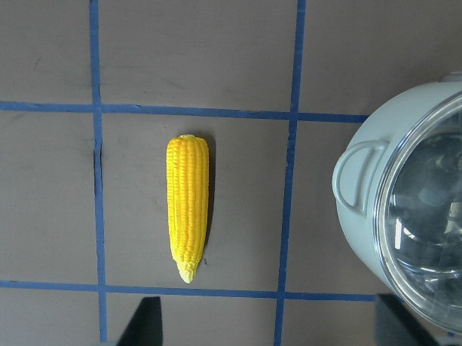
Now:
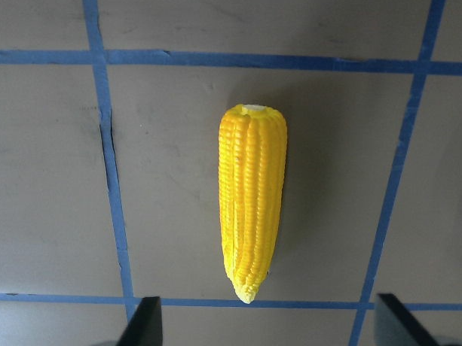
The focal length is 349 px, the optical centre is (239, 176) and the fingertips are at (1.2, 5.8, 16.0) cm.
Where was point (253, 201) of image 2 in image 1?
[185, 193]
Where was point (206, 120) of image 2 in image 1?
[161, 148]
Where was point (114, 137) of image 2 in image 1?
[102, 158]
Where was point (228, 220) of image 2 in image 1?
[171, 209]
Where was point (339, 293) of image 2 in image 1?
[261, 283]
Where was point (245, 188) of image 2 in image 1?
[180, 184]
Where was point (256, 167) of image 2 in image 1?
[187, 169]
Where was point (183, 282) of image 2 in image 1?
[143, 271]
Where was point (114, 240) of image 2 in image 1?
[95, 235]
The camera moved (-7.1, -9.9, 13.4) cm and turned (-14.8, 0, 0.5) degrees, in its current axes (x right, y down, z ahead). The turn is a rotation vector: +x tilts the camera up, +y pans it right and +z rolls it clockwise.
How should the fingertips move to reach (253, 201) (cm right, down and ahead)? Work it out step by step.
In image 1: (185, 193)
Lens distortion: small
Corrected for the turn = (185, 193) rotated by (14.8, 0, -0.5) degrees = (184, 102)
Disparity in y = 102 - 201 = -99 px
Pixels from centre = 102 - 176 = -74 px
Depth = (focal length * move down - pixels from centre * move ahead) / disparity = (349 * (-9.9) - (-74) * 13.4) / (-99) = (-3455.1 - (-991.6)) / (-99) = -2463.5 / (-99) = 24.9 cm
Right of the camera = (x - centre x) * depth / focal length = (253 - 239) * 24.9 / 349 = 1.0 cm
Down from the camera = (y - centre y) * depth / focal length = (201 - 176) * 24.9 / 349 = 1.8 cm
From the fingertips = (right, down, depth) - fingertips = (1.0, 1.8, 24.9) - (1.2, 5.8, 16.0) = (-0.2, -4.0, 8.9) cm
Between the fingers? no
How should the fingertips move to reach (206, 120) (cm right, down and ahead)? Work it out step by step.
In image 1: (161, 148)
Lens distortion: small
Corrected for the turn = (161, 148) rotated by (14.8, 0, -0.5) degrees = (156, 54)
Disparity in y = 54 - 120 = -66 px
Pixels from centre = 54 - 176 = -122 px
Depth = (focal length * move down - pixels from centre * move ahead) / disparity = (349 * (-9.9) - (-122) * 13.4) / (-66) = (-3455.1 - (-1634.8)) / (-66) = -1820.3 / (-66) = 27.6 cm
Right of the camera = (x - centre x) * depth / focal length = (206 - 239) * 27.6 / 349 = -2.6 cm
Down from the camera = (y - centre y) * depth / focal length = (120 - 176) * 27.6 / 349 = -4.4 cm
From the fingertips = (right, down, depth) - fingertips = (-2.6, -4.4, 27.6) - (1.2, 5.8, 16.0) = (-3.8, -10.2, 11.6) cm
Between the fingers? no
